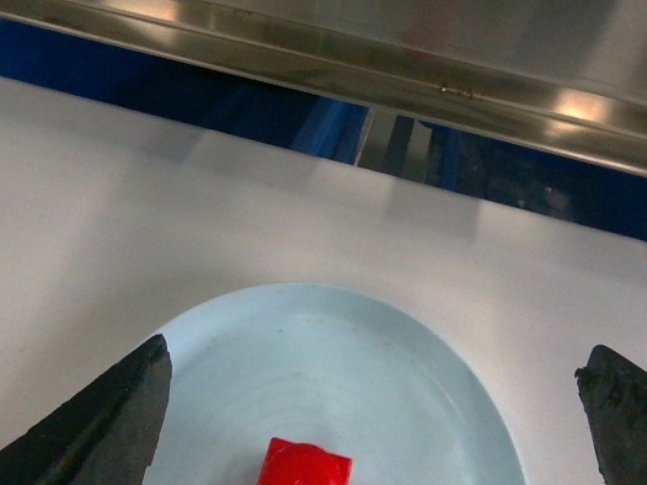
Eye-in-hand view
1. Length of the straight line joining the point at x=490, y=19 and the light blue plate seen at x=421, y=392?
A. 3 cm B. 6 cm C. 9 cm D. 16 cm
D
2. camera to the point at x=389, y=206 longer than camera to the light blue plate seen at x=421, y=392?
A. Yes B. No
A
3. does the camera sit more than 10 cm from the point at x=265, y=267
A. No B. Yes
B
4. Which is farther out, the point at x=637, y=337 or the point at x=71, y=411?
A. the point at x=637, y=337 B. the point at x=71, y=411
A
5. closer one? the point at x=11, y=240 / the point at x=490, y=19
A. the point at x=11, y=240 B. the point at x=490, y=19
B
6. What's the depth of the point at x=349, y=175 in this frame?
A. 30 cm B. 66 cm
A
